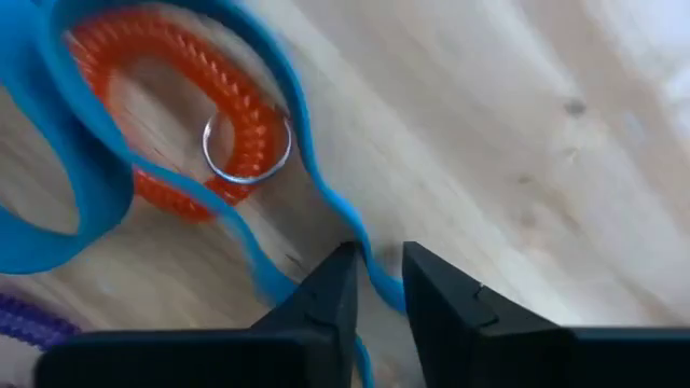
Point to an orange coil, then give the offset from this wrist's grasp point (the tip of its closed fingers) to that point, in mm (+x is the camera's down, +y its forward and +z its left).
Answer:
(190, 119), offset (-39, -15, 54)

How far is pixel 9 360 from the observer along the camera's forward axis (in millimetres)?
107

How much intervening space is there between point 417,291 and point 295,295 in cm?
3.3

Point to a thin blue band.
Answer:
(305, 136)

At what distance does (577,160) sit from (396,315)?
75 mm

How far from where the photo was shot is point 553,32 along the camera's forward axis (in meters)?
0.10

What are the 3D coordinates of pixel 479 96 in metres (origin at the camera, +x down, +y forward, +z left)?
(-0.028, 0.099, -0.036)

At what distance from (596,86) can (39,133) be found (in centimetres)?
15.5

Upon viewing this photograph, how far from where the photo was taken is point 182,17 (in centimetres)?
8.6

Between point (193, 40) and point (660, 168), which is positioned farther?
point (660, 168)

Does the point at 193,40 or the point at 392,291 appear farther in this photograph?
the point at 392,291

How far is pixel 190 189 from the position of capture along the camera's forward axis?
0.315 ft

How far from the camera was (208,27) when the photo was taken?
87mm

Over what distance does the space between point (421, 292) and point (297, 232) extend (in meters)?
0.04

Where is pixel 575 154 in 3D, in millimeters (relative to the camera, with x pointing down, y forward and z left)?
(-12, 106, -68)

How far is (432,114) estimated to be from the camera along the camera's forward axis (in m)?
0.10

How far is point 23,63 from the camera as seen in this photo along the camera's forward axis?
0.08 m

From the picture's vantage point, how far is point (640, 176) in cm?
10.9
